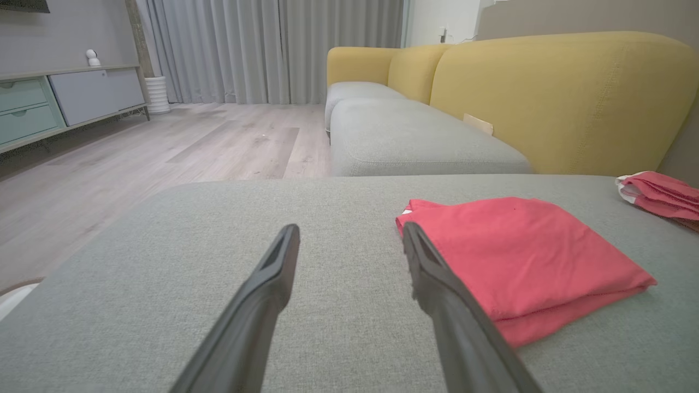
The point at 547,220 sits 0.289 meters from the camera.
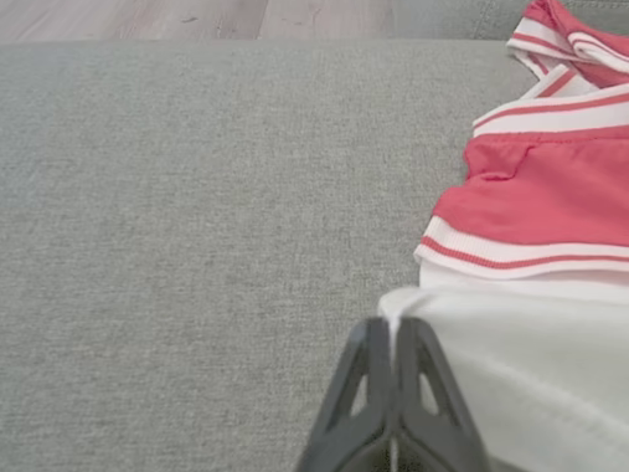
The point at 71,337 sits 0.183 meters from the camera.
